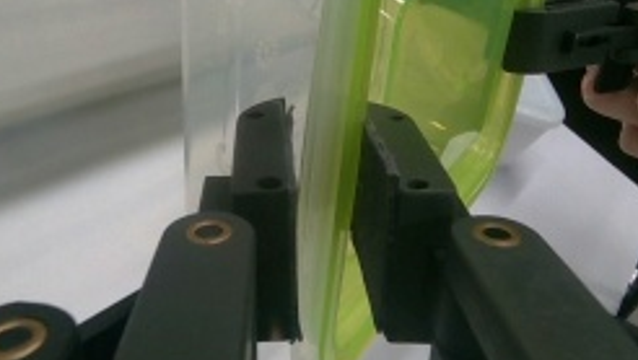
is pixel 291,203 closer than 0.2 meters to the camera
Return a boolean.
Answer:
true
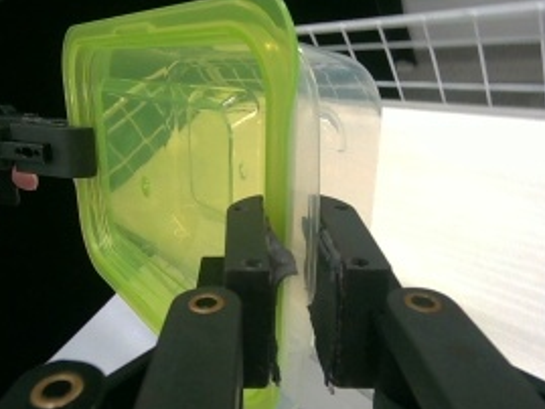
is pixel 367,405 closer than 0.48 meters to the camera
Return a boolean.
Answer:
true
